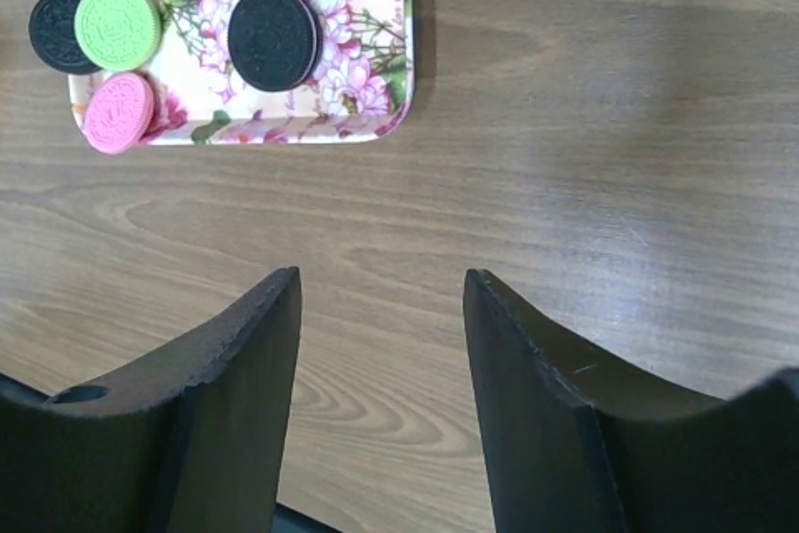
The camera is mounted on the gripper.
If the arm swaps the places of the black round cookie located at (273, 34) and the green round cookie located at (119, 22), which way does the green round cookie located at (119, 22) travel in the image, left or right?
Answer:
right
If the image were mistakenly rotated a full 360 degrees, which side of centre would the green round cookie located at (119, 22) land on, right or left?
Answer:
left
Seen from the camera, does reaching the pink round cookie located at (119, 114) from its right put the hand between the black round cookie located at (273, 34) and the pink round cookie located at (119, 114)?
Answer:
yes
